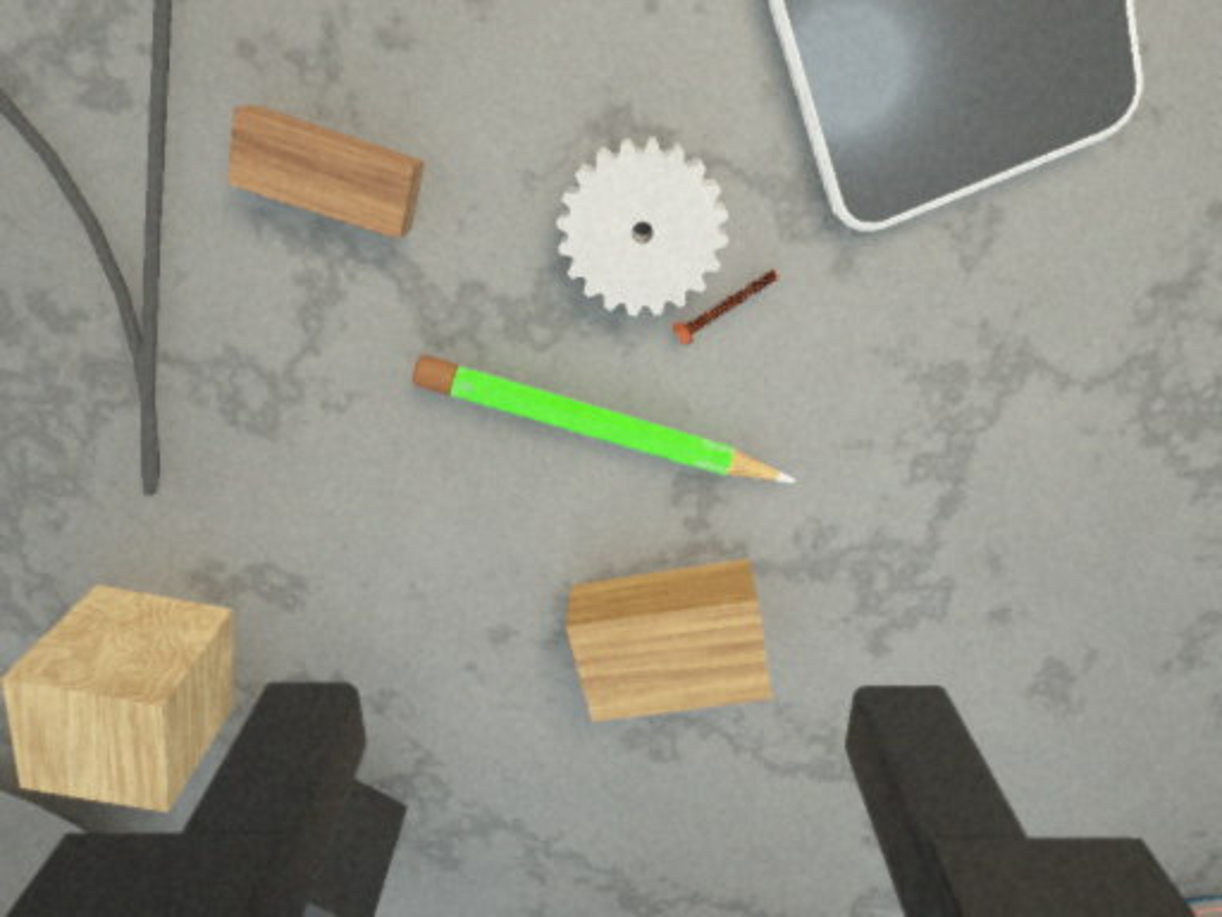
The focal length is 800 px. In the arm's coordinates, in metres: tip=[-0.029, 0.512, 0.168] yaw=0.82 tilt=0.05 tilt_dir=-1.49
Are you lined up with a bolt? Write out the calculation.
Bolt: pixel (724, 306)
Where the gripper would land: (621, 389)
Gap right in the image ≈ 0.028 m
Gap up in the image ≈ 0.026 m
Image right, in the arm's axes = (cos(yaw), sin(yaw)) = (cos(0.82), sin(0.82)) = (0.682, 0.731)
Image up, in the arm's axes = (-sin(yaw), cos(yaw)) = (-0.731, 0.682)
Move = gap right * image right + gap up * image up = 0.028 * (0.682, 0.731) + 0.026 * (-0.731, 0.682) = (0.000, 0.038) m
New position = tip + move = (-0.029, 0.512) + (0.000, 0.038) = (-0.029, 0.550) m
Distance to move = sqrt(0.000^2 + 0.038^2) = 0.038 m
Lined up (within 0.02 m)? 0.038 >= 0.02, so no
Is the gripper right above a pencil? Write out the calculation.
Pencil: pixel (585, 419)
Where the gripper would land: (621, 389)
Gap right in the image ≈ -0.009 m
Gap up in the image ≈ -0.005 m
Image right, in the arm's axes = (cos(yaw), sin(yaw)) = (cos(0.82), sin(0.82)) = (0.682, 0.731)
Image up, in the arm's axes = (-sin(yaw), cos(yaw)) = (-0.731, 0.682)
Move = gap right * image right + gap up * image up = -0.009 * (0.682, 0.731) + (-0.005) * (-0.731, 0.682) = (-0.002, -0.010) m
New position = tip + move = (-0.029, 0.512) + (-0.002, -0.010) = (-0.031, 0.502) m
Distance to move = sqrt((-0.002)^2 + (-0.010)^2) = 0.010 m
Lined up (within 0.02 m)? 0.010 < 0.02, so yes
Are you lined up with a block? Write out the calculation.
Block: pixel (669, 641)
Where the gripper would land: (621, 389)
Gap right in the image ≈ 0.016 m
Gap up in the image ≈ -0.073 m
Image right, in the arm's axes = (cos(yaw), sin(yaw)) = (cos(0.82), sin(0.82)) = (0.682, 0.731)
Image up, in the arm's axes = (-sin(yaw), cos(yaw)) = (-0.731, 0.682)
Move = gap right * image right + gap up * image up = 0.016 * (0.682, 0.731) + (-0.073) * (-0.731, 0.682) = (0.064, -0.038) m
New position = tip + move = (-0.029, 0.512) + (0.064, -0.038) = (0.035, 0.474) m
Distance to move = sqrt(0.064^2 + (-0.038)^2) = 0.074 m
Lined up (within 0.02 m)? 0.074 >= 0.02, so no
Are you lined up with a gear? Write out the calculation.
Gear: pixel (628, 201)
Where the gripper would land: (621, 389)
Gap right in the image ≈ 0.002 m
Gap up in the image ≈ 0.054 m
Image right, in the arm's axes = (cos(yaw), sin(yaw)) = (cos(0.82), sin(0.82)) = (0.682, 0.731)
Image up, in the arm's axes = (-sin(yaw), cos(yaw)) = (-0.731, 0.682)
Move = gap right * image right + gap up * image up = 0.002 * (0.682, 0.731) + 0.054 * (-0.731, 0.682) = (-0.038, 0.038) m
New position = tip + move = (-0.029, 0.512) + (-0.038, 0.038) = (-0.067, 0.550) m
Distance to move = sqrt((-0.038)^2 + 0.038^2) = 0.054 m
Lined up (within 0.02 m)? 0.054 >= 0.02, so no
